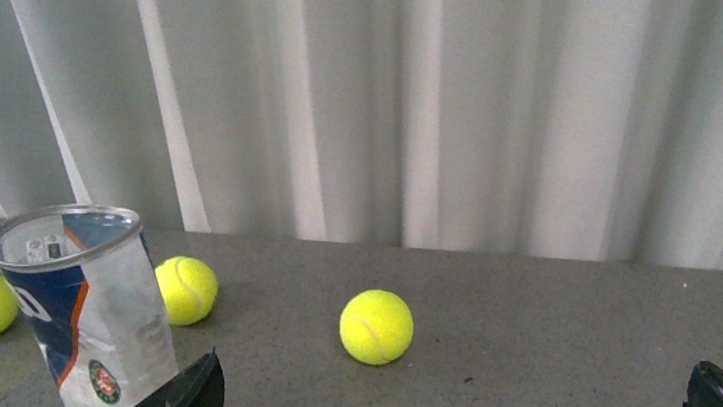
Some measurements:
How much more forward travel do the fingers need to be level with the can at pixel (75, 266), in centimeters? 17.3
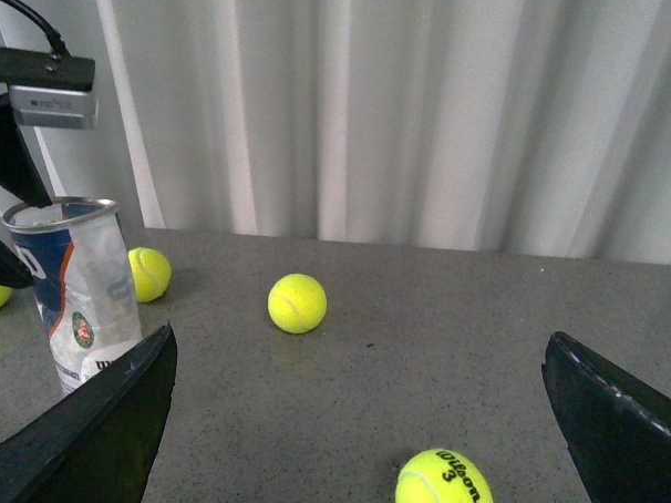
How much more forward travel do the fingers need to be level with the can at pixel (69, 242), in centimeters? 18.8
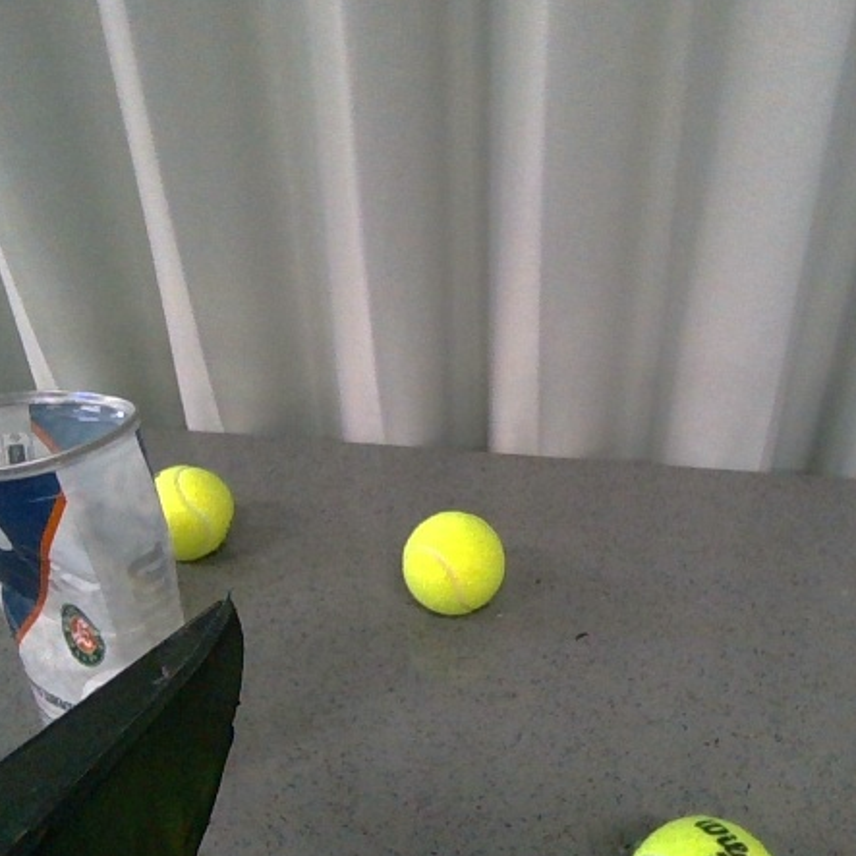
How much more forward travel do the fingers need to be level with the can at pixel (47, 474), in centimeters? 19.0
